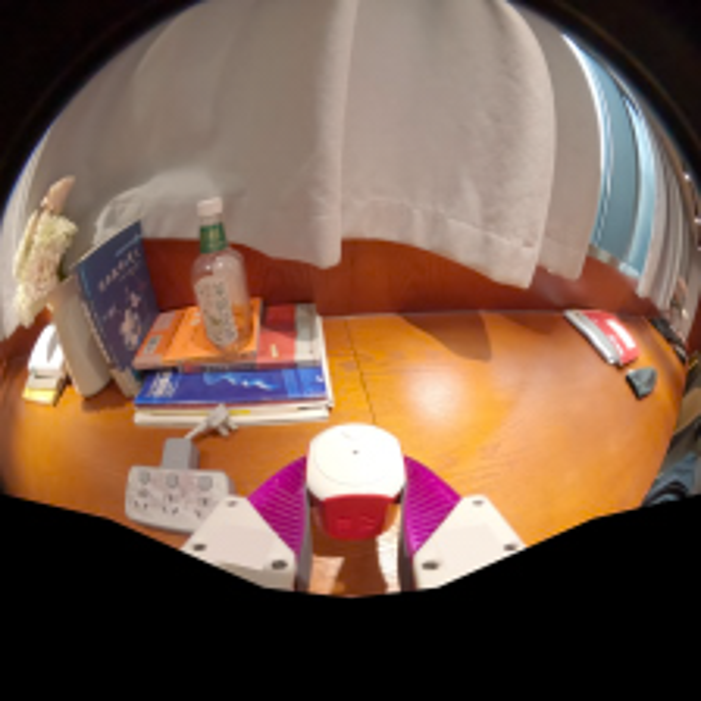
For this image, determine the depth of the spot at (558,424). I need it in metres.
0.337 m
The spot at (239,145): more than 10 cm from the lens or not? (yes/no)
yes
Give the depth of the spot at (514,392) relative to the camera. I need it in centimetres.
39.1 cm
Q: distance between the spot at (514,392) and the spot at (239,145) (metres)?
0.578 m
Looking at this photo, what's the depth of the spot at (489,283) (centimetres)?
53.7 cm
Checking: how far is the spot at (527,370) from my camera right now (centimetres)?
43.3 cm
